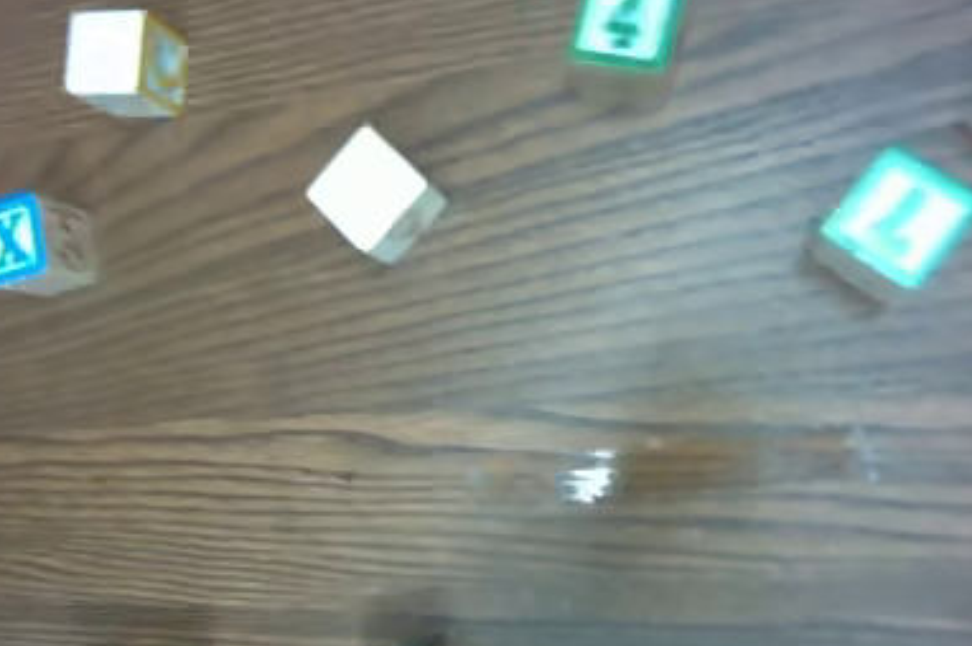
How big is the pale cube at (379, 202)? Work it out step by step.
Real span ~ 3.8 cm
Endpoints: (333, 160), (418, 237)
Span in pixels = sqrt((418 - 333)**2 + (237 - 160)**2) = 115 px
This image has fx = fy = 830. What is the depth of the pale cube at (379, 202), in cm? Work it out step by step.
Distance = focal length * real span / span in pixels = 830 * 3.8 / 115 = 27.4 cm
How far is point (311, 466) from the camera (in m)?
0.31
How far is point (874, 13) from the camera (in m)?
0.25
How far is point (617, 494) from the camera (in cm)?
27.5
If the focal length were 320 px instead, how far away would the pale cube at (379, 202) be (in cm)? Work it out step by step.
Distance = focal length * real span / span in pixels = 320 * 3.8 / 115 = 10.6 cm
